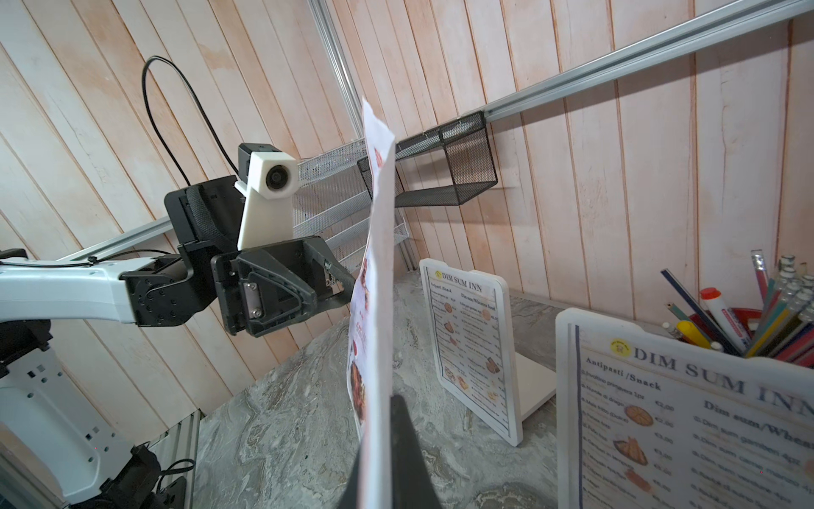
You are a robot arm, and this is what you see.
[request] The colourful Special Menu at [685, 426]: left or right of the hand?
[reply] Right.
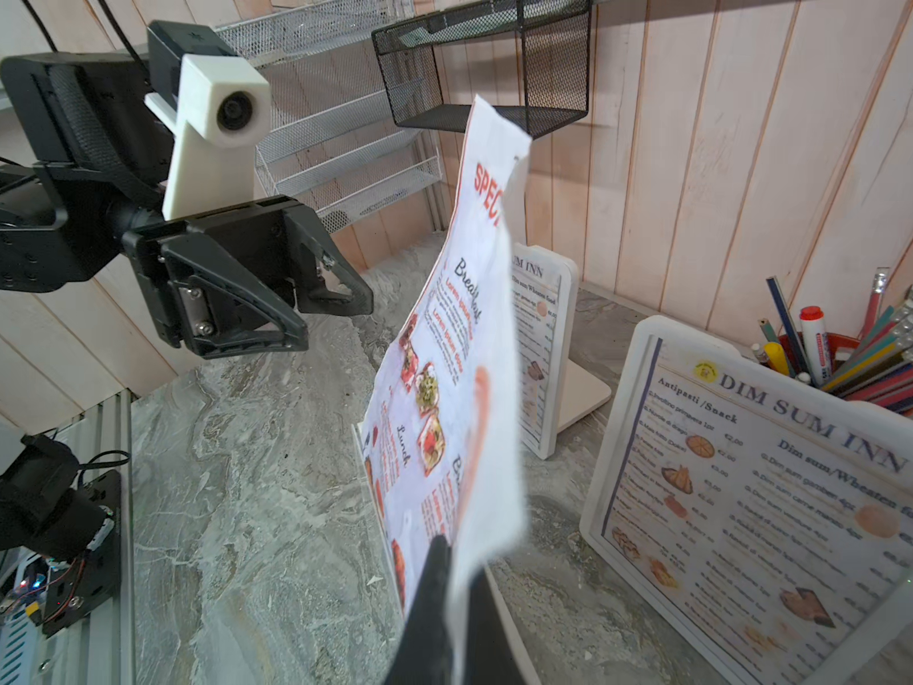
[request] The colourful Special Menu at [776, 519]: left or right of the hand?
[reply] Right.
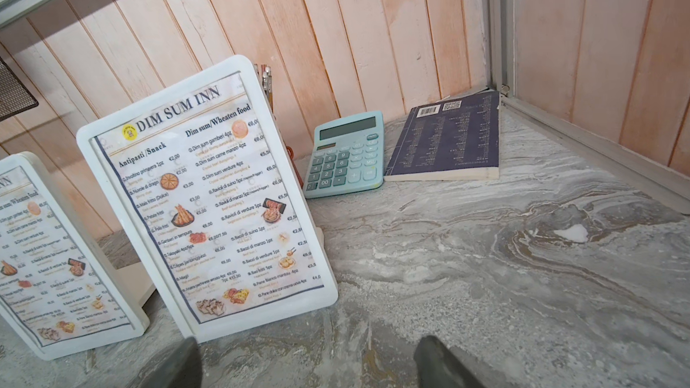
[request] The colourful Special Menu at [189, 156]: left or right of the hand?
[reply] Left.
